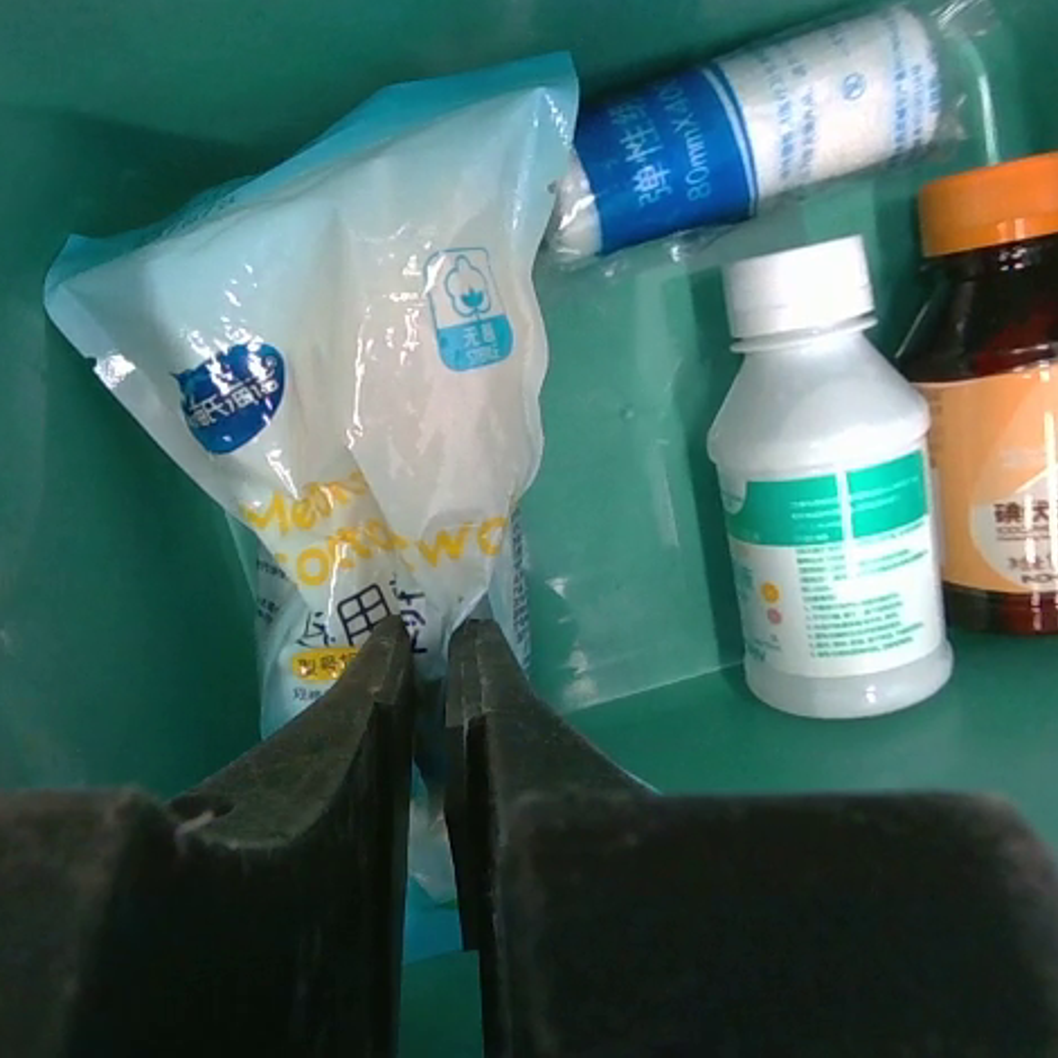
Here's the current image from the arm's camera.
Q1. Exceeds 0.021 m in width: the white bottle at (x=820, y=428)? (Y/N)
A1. Y.

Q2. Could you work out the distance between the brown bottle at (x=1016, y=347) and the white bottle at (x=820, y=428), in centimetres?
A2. Approx. 4.4 cm.

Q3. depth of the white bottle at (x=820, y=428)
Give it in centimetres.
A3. Approx. 17.4 cm.

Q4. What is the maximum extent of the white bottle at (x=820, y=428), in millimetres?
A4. Approx. 97 mm.

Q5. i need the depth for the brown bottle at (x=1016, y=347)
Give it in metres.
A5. Approx. 0.176 m.

